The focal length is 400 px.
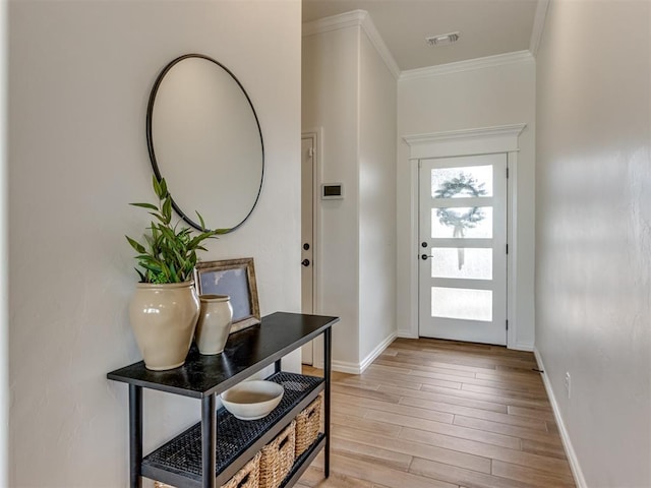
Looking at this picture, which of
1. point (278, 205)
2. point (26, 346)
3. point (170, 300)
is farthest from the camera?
point (278, 205)

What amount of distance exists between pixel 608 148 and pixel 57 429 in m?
1.93

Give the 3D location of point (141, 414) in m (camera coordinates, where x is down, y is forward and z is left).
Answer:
(0.52, 1.21, 0.56)

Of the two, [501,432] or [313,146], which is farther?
[313,146]

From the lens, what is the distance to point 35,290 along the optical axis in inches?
37.7

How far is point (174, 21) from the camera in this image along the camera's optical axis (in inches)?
54.5

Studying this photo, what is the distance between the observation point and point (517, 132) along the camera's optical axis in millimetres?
3906

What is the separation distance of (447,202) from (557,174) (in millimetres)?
1664

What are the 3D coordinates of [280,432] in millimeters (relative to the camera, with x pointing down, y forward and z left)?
(731, 1549, 175)

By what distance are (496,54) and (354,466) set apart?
3.83 m

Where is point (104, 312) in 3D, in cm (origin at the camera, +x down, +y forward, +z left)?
(20, 114, 63)

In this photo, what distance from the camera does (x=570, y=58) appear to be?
216 centimetres

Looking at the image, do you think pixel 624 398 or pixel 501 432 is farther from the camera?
pixel 501 432

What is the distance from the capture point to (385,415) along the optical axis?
2.53 m

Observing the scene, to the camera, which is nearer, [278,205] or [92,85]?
[92,85]

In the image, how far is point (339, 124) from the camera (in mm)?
3305

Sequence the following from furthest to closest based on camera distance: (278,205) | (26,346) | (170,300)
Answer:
(278,205), (170,300), (26,346)

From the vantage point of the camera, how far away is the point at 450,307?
421 cm

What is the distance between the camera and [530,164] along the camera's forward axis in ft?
12.7

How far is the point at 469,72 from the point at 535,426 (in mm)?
3314

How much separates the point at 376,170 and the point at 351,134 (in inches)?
21.9

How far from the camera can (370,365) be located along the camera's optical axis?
3.46 m

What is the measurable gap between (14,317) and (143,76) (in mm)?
792
